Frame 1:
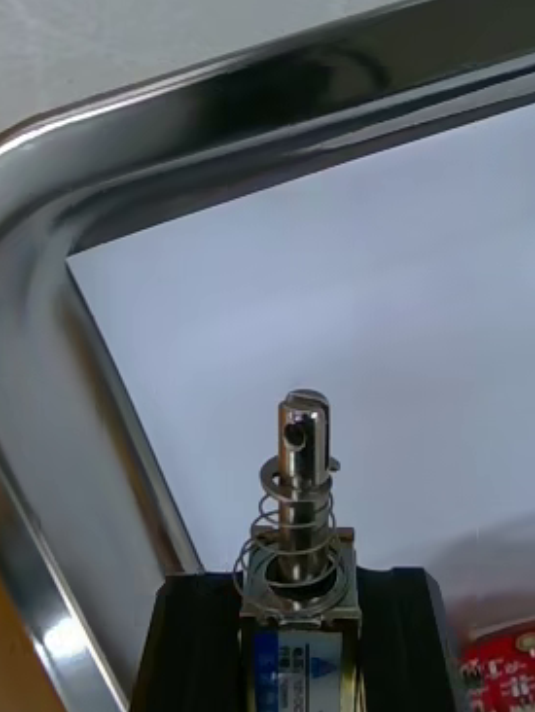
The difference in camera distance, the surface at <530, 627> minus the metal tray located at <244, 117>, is 2.4 inches.
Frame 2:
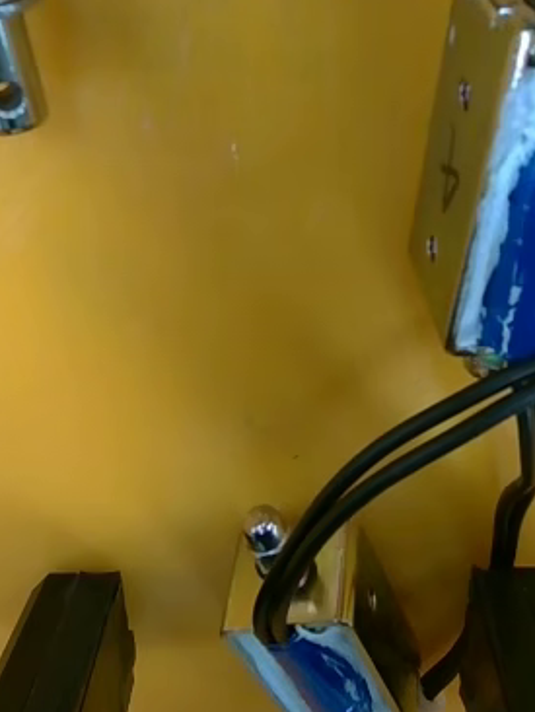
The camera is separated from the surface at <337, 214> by 3.0 inches.
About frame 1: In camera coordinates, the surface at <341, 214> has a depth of 5.5 inches.
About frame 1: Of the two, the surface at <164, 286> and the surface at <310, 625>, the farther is the surface at <164, 286>.
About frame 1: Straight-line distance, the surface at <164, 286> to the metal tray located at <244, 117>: 1.9 inches.
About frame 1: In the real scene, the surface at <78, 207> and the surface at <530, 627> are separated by 4.8 inches, point to point.
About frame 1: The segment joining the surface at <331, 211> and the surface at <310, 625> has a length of 2.9 inches.
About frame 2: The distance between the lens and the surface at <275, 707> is 5.1 inches.
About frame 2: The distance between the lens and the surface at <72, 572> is 4.2 inches.
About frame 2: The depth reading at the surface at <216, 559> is 4.2 inches.
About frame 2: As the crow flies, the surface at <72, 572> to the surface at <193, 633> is 0.8 inches.
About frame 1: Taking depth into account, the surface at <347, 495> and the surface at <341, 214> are 2.4 inches apart.
